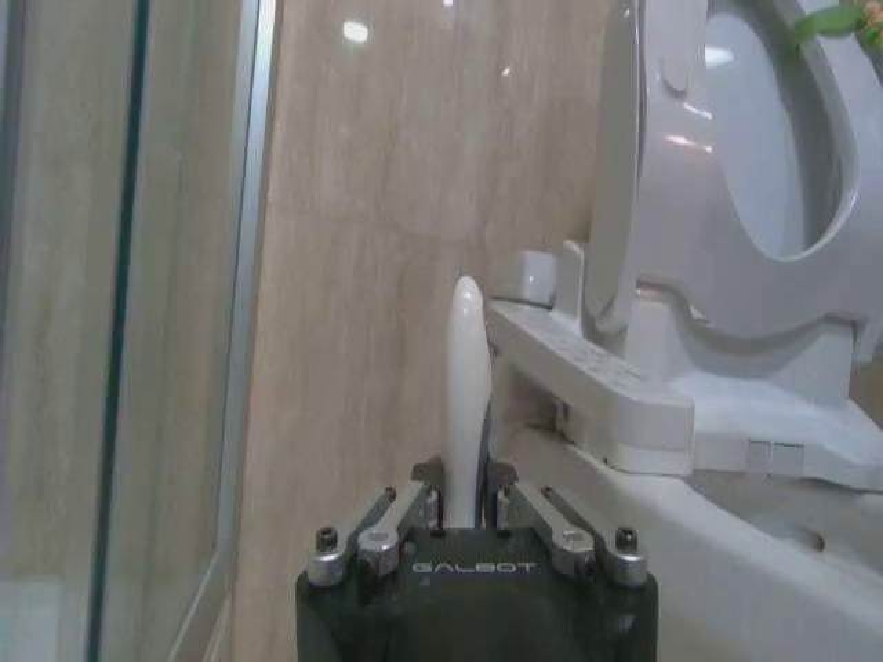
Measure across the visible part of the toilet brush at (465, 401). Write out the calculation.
Physical size ≈ 1.8 cm
Edges: (446, 401), (489, 402)
Apparent size = √((489 - 446)² + (402 - 401)²) = 43 px
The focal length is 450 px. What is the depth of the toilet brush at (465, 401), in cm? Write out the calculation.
Depth = focal length · physical size / apparent size = 450 · 1.8 / 43 = 18.8 cm
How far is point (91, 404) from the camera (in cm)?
28.3
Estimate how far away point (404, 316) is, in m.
0.782
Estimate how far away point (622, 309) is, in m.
0.491
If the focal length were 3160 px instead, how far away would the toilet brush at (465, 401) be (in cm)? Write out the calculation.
Depth = focal length · physical size / apparent size = 3160 · 1.8 / 43 = 132.3 cm
